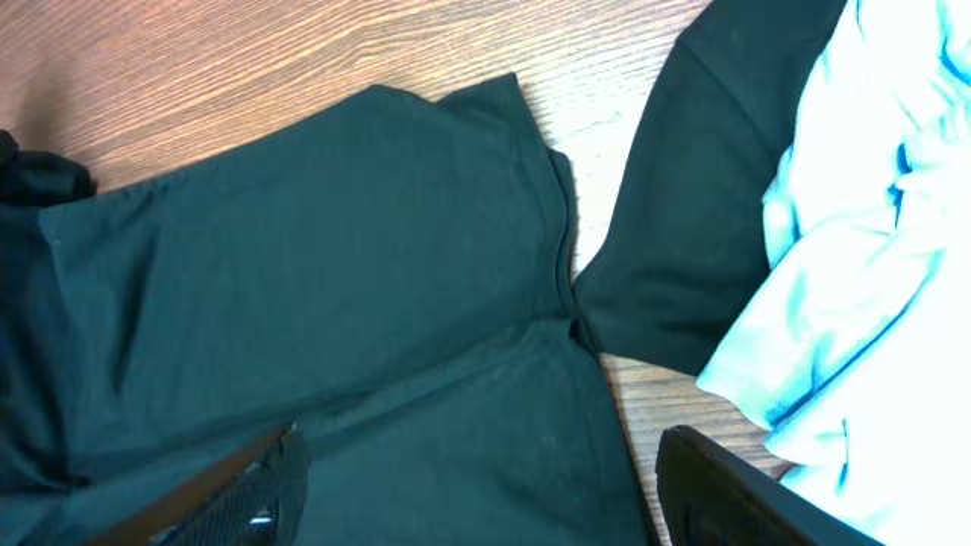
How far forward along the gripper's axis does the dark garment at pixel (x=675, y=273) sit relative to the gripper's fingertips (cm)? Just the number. 17
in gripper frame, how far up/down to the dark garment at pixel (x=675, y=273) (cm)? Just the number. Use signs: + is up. -4
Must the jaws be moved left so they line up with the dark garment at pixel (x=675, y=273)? nope
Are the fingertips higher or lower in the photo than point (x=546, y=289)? lower
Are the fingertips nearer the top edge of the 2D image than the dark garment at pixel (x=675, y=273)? nope
